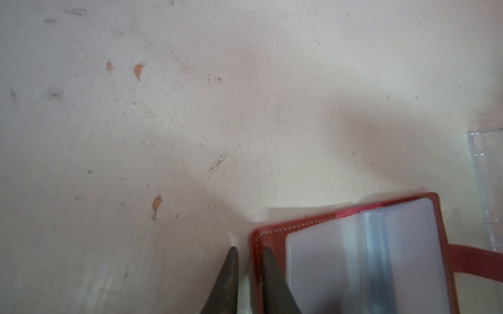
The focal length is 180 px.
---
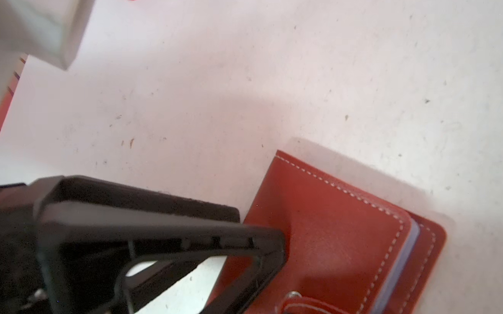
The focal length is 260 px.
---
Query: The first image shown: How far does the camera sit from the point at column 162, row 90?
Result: 9.2 cm
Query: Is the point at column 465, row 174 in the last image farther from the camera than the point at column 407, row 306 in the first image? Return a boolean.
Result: False
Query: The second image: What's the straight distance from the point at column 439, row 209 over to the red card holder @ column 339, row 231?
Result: 4.3 cm
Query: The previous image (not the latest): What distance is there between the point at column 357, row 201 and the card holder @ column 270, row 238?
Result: 6.8 cm
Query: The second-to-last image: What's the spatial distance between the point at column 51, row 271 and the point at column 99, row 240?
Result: 1.9 cm
